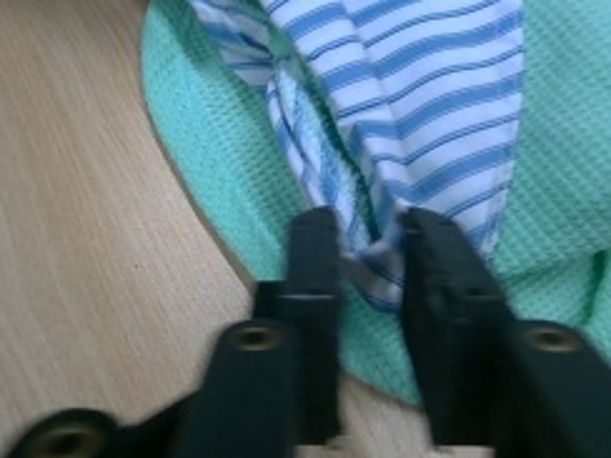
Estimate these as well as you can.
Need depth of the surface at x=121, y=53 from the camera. 15.9 centimeters
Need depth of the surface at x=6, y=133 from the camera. 14.6 centimeters
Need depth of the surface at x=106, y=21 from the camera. 16.3 centimeters
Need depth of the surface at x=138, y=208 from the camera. 14.1 centimeters
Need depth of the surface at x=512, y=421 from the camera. 6.8 centimeters
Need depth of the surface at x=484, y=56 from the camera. 13.4 centimeters
